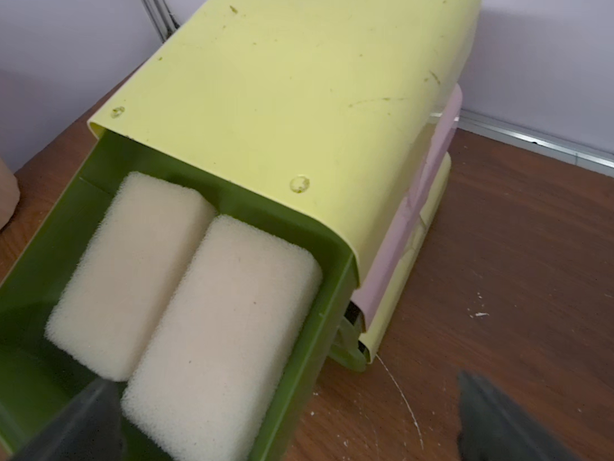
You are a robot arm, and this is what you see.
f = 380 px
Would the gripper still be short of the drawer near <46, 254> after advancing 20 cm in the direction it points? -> no
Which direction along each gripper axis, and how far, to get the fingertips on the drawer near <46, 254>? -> Move the gripper 15 cm left, 6 cm down and 14 cm forward.
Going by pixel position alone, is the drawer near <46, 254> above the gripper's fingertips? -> Yes.
